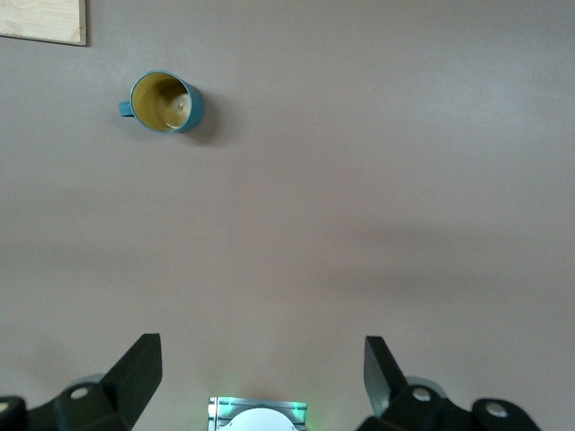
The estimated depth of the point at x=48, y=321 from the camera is 64.0 centimeters.
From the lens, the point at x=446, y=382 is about 68.8 centimeters away.
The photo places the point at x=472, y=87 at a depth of 55.1 centimeters.
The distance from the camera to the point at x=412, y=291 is 63.7 centimeters.
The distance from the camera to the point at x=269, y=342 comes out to 65.9 centimeters.
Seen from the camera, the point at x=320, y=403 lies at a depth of 69.6 centimeters.
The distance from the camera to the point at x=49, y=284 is 62.2 centimeters.
